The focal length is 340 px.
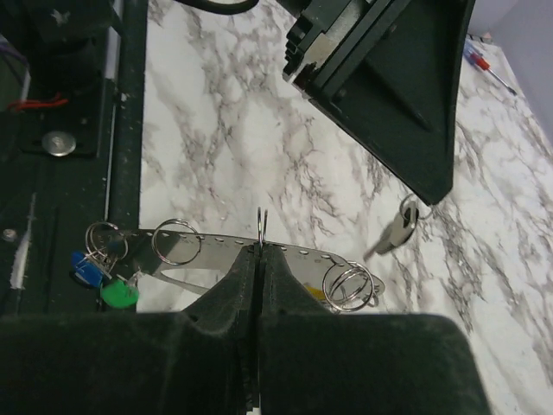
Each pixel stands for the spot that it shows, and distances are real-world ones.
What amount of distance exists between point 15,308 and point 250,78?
1.215 ft

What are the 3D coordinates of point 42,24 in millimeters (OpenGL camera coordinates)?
(-187, 147, -265)

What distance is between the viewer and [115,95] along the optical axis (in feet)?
1.304

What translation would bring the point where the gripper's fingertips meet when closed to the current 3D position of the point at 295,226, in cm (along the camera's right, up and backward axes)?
(2.4, 0.0, -24.6)

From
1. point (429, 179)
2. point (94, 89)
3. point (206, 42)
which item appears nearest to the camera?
point (429, 179)

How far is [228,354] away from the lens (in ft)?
0.155

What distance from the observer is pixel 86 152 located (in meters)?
0.350

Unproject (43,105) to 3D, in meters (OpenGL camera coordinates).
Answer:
(-0.248, 0.110, -0.352)

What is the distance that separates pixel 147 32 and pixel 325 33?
417mm

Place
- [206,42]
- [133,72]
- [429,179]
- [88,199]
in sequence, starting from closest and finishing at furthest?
[429,179] < [88,199] < [133,72] < [206,42]

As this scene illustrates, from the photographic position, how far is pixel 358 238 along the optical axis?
16.34 inches

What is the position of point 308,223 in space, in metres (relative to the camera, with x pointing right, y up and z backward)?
(0.035, -0.016, -0.402)

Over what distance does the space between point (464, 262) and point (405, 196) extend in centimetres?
11.6

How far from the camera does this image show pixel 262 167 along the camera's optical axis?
16.31 inches

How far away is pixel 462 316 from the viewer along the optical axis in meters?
0.415

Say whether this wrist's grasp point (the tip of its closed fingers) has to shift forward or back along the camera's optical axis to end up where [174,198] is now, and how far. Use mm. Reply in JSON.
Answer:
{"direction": "forward", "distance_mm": 216}

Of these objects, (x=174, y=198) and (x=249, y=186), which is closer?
(x=174, y=198)

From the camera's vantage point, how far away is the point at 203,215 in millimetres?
368

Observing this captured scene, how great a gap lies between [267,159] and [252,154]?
0.063 feet

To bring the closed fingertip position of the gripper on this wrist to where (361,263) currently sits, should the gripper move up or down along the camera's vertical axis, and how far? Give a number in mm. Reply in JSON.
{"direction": "down", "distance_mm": 44}

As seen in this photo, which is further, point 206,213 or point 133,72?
point 133,72

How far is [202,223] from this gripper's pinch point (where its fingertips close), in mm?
228

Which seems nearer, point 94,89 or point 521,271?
point 94,89

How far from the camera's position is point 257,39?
0.500 m

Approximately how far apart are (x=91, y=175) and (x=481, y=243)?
50.3cm

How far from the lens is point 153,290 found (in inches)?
12.71

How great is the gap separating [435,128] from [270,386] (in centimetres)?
15.0
